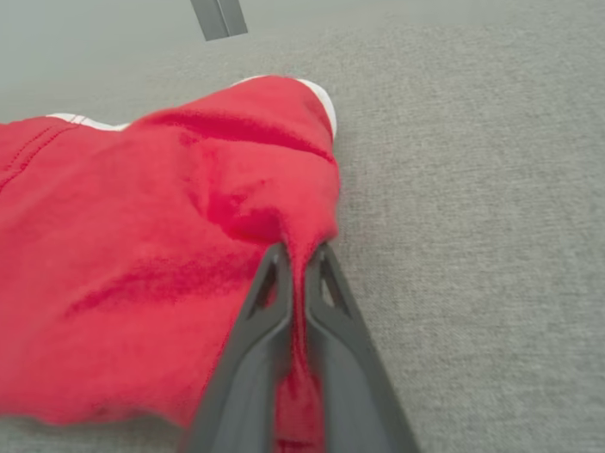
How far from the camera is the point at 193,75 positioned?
12.04 inches

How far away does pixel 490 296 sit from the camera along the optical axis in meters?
0.15

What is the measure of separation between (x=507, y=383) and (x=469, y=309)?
25 mm

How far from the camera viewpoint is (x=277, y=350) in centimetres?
7.5

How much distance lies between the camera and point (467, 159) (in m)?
0.19

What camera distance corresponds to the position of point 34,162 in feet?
0.51

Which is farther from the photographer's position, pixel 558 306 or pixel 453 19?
pixel 453 19

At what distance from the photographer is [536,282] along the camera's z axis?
148 mm

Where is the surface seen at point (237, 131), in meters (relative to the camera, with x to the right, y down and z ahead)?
(-0.022, -0.032, 0.140)

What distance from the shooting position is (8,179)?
15.1 cm

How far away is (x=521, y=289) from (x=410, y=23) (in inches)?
8.51

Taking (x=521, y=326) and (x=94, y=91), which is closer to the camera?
(x=521, y=326)

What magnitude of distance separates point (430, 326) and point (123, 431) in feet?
0.36

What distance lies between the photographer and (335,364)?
0.232 ft

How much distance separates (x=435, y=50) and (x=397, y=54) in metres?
0.02

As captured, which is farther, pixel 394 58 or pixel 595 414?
pixel 394 58

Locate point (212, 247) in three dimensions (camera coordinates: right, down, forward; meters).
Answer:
(-0.024, 0.006, 0.114)

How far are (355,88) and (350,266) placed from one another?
12.3cm

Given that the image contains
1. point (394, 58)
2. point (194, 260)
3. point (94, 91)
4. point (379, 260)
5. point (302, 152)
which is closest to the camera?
point (194, 260)

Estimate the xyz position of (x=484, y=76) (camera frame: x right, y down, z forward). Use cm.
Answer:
(9.6, -7.9, 22.8)

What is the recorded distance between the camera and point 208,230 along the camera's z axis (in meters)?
0.12

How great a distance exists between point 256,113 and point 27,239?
0.08m

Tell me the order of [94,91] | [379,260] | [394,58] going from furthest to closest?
[94,91], [394,58], [379,260]
